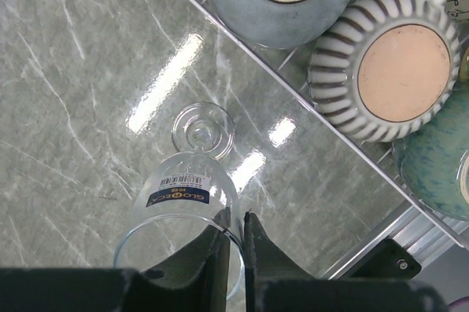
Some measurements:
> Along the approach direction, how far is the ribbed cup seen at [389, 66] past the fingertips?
9.6 cm
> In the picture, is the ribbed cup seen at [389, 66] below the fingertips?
no
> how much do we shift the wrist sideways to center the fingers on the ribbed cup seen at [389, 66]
right by 9.1 cm
